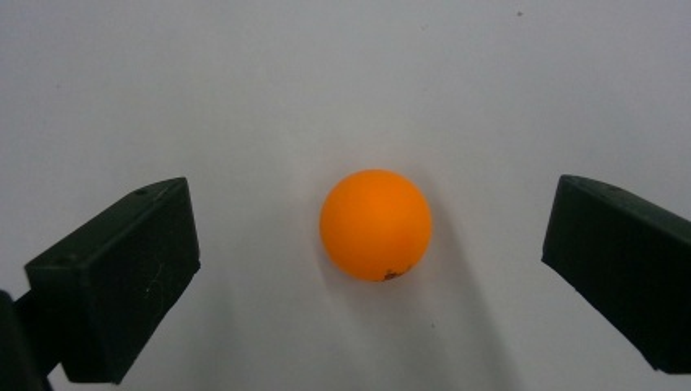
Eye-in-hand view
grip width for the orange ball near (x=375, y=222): 3.8 cm
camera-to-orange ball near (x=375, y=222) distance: 11.4 cm
